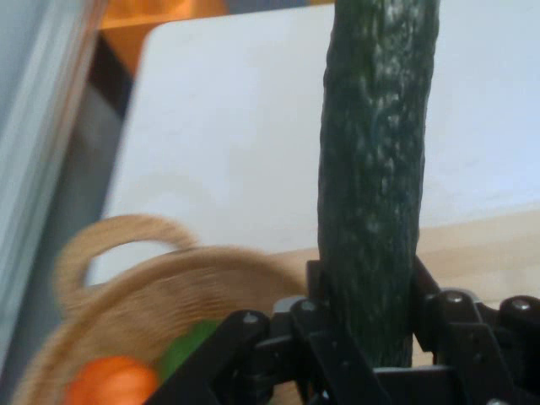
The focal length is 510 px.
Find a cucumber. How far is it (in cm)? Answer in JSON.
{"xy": [381, 51], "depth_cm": 13.4}
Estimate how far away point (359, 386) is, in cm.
9.8
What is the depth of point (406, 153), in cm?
14.0
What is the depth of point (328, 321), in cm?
12.3
